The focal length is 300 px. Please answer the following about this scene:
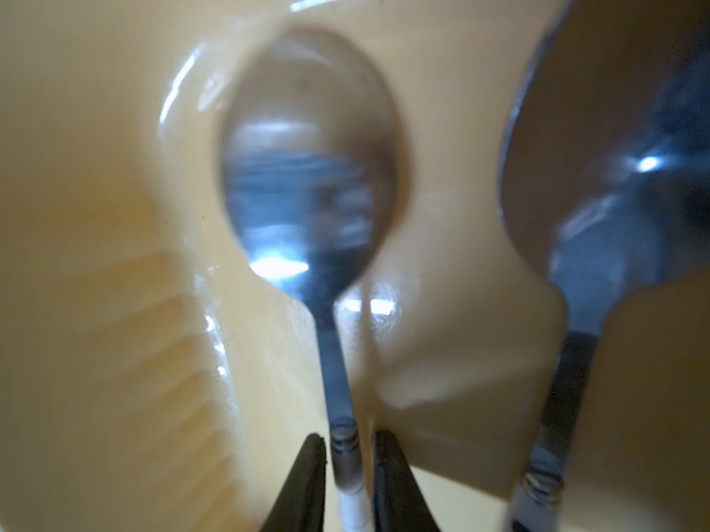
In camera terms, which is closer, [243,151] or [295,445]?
[243,151]

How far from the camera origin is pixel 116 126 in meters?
0.07

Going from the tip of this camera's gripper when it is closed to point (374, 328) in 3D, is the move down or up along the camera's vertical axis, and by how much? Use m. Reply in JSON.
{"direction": "up", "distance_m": 0.037}

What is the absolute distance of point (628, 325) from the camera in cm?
6.4

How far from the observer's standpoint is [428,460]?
3.52 inches

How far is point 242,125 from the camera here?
72 millimetres

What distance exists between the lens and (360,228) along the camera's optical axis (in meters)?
0.07

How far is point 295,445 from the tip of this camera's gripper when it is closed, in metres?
0.03

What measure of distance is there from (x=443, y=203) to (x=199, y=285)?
8.0 cm

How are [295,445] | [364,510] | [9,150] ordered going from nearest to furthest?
[9,150] → [364,510] → [295,445]

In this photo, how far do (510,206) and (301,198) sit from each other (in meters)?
0.05

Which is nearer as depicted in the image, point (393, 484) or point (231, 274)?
point (393, 484)

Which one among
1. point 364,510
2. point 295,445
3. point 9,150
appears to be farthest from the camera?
point 295,445

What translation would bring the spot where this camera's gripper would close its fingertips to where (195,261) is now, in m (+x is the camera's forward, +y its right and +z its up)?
(0.001, -0.049, 0.054)

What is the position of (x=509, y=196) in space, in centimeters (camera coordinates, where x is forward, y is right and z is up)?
(6.4, 3.2, 1.3)

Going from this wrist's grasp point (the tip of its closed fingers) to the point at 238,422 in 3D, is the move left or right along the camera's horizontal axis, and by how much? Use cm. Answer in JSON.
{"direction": "left", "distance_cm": 4.3}

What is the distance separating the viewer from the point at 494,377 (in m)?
0.08

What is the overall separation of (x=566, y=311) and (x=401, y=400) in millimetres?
47

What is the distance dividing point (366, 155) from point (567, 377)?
0.222 feet

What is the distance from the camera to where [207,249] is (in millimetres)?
93

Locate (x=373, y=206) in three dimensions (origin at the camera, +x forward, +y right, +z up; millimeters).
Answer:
(71, 4, 13)

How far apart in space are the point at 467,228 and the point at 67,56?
0.09m

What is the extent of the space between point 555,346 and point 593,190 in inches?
1.33

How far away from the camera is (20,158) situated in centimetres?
6.1

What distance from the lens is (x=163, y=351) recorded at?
0.09 meters

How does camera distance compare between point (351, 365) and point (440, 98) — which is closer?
point (440, 98)

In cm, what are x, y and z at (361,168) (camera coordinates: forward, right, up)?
(6.9, 0.1, 2.1)
